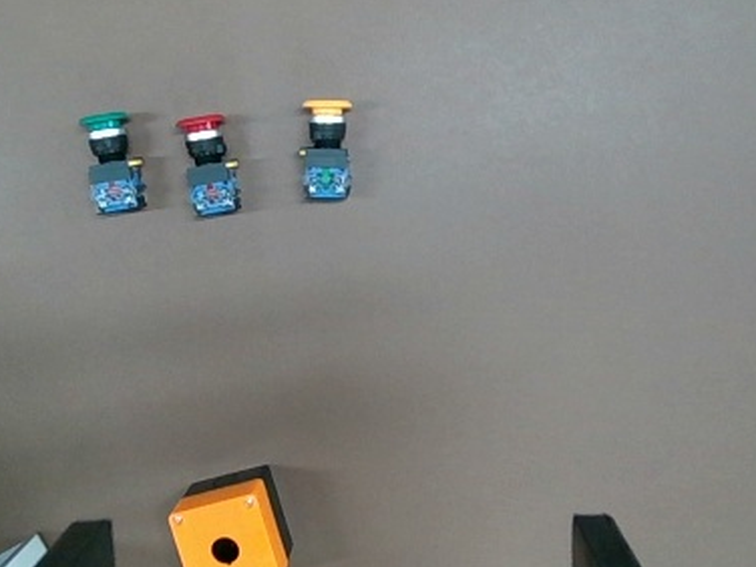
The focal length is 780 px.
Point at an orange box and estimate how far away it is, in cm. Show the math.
Position in the image: (230, 533)
Edges: (177, 552), (283, 525)
Apparent span = sqrt((283 - 177)^2 + (552 - 525)^2) = 109 px
Actual span: about 8.3 cm
Depth = focal length * actual span / apparent span = 780 * 8.3 / 109 = 59.4 cm
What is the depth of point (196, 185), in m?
0.611
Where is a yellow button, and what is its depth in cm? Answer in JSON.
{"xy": [326, 155], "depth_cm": 60.6}
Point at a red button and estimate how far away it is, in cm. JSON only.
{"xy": [212, 165], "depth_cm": 61.1}
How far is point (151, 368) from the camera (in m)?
0.656
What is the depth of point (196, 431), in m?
0.661
